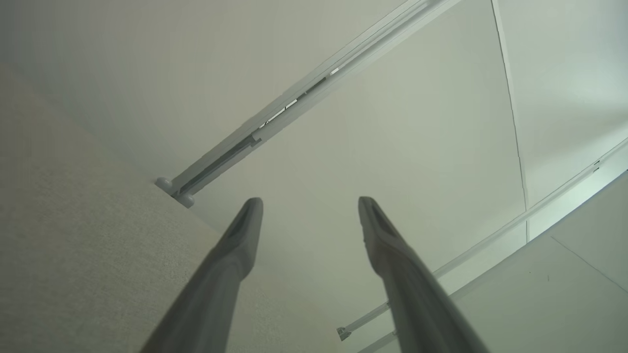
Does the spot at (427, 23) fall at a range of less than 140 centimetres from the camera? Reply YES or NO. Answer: YES
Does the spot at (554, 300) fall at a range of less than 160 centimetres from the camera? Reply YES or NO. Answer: YES
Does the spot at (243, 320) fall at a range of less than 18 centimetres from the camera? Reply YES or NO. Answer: NO
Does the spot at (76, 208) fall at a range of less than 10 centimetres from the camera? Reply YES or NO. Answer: NO
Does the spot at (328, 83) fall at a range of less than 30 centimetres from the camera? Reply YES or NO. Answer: NO
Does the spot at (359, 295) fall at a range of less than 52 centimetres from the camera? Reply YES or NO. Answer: NO
